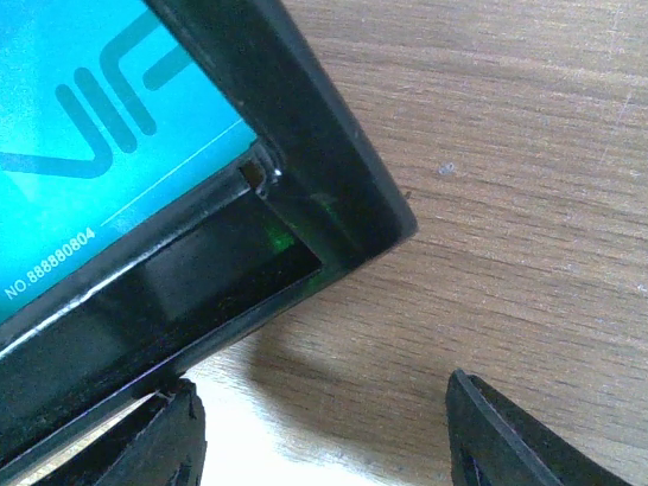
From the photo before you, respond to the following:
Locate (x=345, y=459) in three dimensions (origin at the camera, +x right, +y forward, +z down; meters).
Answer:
(0.005, 0.104, 0.049)

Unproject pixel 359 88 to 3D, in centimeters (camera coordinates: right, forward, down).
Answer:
(0.8, 10.1, -3.4)

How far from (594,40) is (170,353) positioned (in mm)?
98

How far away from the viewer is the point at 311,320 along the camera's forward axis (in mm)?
105

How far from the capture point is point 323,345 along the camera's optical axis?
0.342 ft

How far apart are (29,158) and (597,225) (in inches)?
4.60

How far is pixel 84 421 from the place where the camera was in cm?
8.0

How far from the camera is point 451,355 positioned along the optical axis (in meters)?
0.098

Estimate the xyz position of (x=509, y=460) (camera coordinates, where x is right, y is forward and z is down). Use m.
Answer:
(0.028, 0.069, 0.033)

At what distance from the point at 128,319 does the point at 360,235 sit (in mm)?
37

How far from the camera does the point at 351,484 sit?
0.341ft

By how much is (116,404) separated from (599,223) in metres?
0.096

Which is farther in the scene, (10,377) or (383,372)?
(383,372)

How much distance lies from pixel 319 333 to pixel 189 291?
1.72 inches

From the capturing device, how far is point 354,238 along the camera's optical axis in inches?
2.44

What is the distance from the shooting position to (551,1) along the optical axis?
0.092 m

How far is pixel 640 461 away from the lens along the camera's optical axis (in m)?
0.091

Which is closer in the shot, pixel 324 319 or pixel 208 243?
pixel 208 243

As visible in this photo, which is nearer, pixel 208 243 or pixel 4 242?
pixel 208 243

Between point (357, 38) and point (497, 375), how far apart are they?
0.078 metres

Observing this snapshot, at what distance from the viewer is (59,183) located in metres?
0.096
